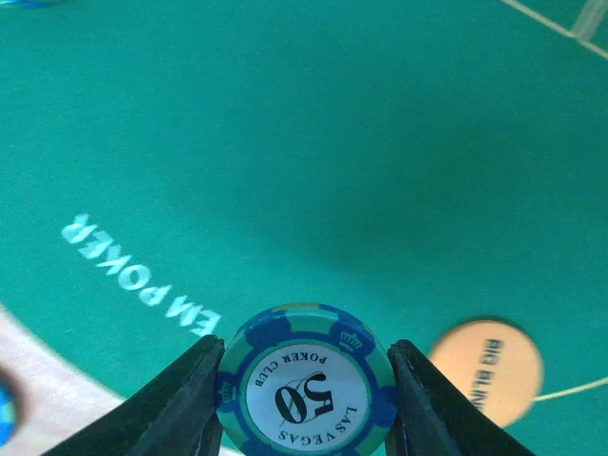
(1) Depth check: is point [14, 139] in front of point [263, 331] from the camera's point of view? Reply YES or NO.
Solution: NO
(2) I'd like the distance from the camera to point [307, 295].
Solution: Roughly 154 mm from the viewpoint.
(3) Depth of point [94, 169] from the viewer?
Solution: About 146 mm.
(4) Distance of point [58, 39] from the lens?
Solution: Around 139 mm.
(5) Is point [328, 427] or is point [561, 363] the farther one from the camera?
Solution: The farther one is point [561, 363].
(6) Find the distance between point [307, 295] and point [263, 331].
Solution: 76 mm or so.
